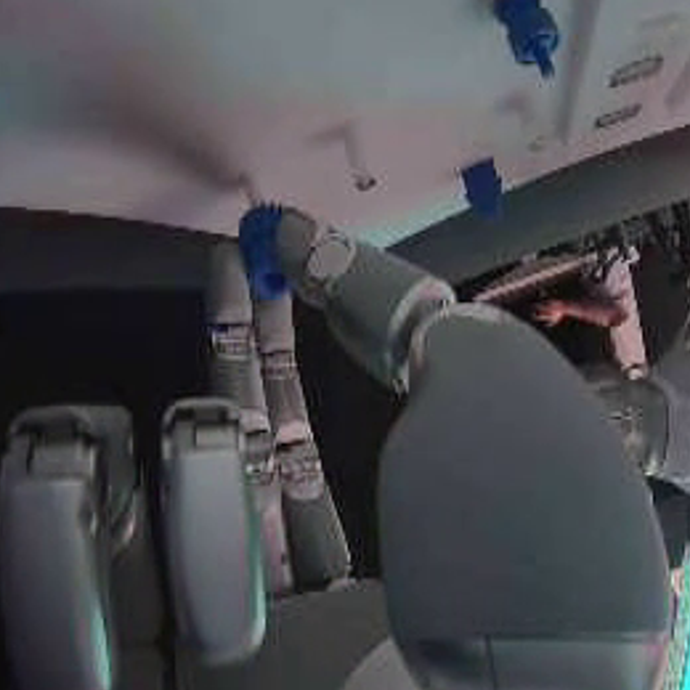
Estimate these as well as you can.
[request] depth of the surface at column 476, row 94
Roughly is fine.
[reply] About 12 cm
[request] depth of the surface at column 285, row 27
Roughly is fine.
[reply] About 7 cm
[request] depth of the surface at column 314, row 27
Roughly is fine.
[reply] About 8 cm
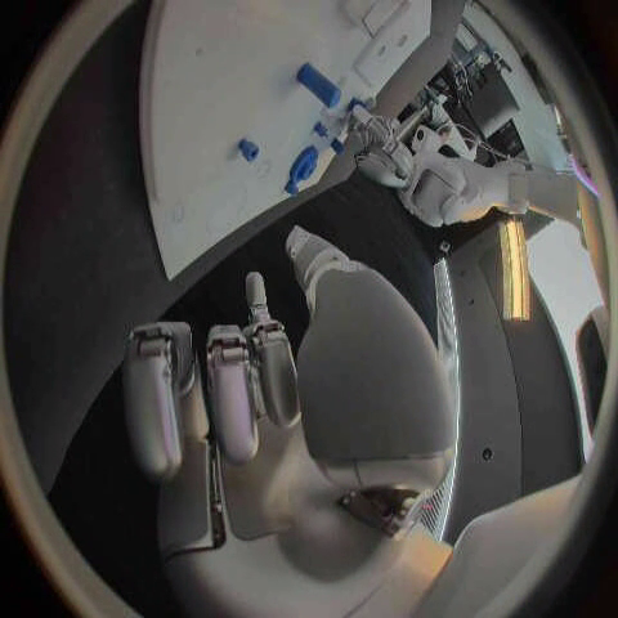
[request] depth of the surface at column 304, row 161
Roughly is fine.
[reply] About 24 cm
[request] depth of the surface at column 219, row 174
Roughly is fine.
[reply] About 13 cm
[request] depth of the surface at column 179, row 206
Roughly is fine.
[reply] About 12 cm
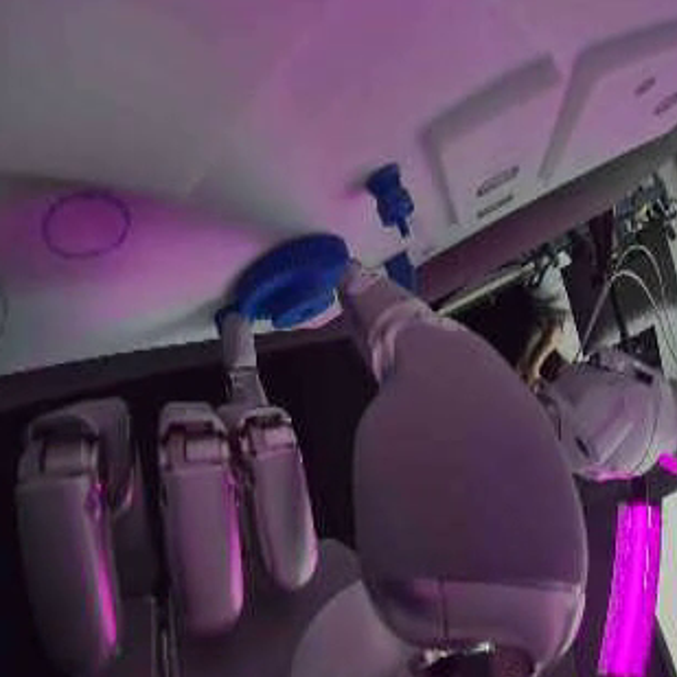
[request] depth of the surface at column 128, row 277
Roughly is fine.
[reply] About 9 cm
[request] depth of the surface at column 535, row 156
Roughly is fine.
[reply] About 13 cm
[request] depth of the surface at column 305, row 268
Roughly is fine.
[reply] About 13 cm
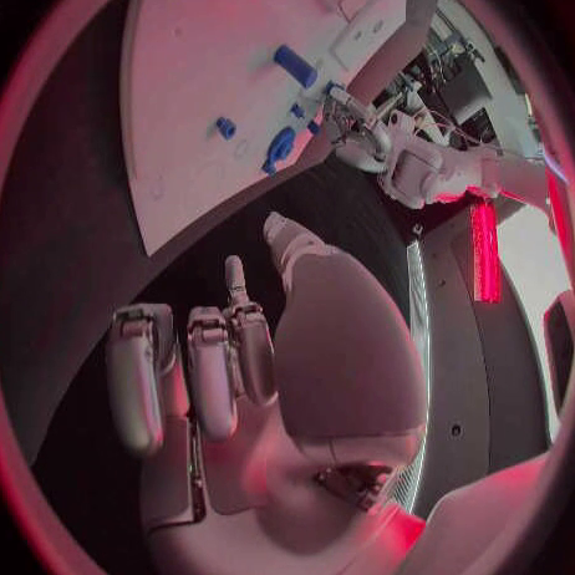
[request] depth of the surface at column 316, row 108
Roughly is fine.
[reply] About 25 cm
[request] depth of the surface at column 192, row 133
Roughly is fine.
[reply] About 10 cm
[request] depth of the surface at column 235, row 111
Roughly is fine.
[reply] About 12 cm
